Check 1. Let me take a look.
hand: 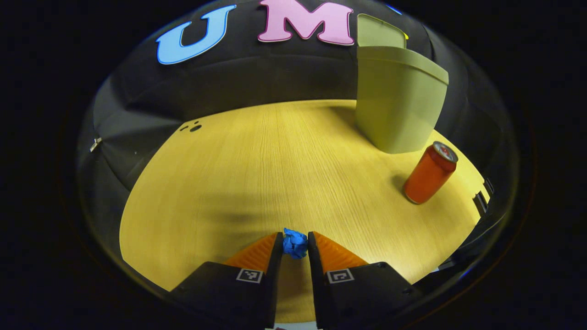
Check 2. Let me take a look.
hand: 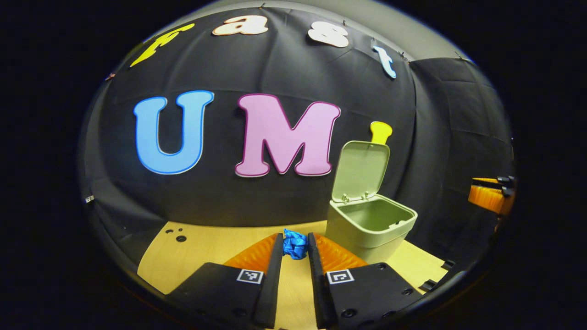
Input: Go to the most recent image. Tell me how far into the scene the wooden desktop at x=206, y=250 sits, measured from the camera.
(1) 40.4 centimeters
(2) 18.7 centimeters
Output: (1) 40.4 centimeters
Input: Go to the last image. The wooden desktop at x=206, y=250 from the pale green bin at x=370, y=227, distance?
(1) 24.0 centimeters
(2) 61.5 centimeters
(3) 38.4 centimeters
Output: (2) 61.5 centimeters
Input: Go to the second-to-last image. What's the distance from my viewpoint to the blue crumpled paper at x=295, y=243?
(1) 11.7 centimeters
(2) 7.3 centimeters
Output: (1) 11.7 centimeters
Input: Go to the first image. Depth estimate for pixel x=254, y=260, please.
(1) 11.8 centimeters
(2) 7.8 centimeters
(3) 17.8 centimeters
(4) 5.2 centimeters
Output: (2) 7.8 centimeters
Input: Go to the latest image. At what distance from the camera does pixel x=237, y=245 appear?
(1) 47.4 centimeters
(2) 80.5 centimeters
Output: (1) 47.4 centimeters
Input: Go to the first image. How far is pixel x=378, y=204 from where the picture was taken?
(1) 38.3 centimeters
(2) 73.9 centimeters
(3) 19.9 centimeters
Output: (3) 19.9 centimeters
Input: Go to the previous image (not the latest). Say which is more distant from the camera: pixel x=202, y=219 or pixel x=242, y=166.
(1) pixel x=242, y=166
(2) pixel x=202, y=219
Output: (1) pixel x=242, y=166
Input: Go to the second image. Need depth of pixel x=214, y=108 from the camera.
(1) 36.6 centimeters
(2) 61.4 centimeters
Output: (1) 36.6 centimeters
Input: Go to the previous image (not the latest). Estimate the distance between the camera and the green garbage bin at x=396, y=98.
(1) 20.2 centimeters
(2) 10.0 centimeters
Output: (1) 20.2 centimeters
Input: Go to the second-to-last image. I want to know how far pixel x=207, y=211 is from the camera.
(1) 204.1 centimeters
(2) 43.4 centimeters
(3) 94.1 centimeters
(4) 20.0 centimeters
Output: (4) 20.0 centimeters
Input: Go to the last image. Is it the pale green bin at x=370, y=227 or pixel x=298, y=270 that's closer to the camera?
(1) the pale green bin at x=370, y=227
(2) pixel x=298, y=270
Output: (2) pixel x=298, y=270
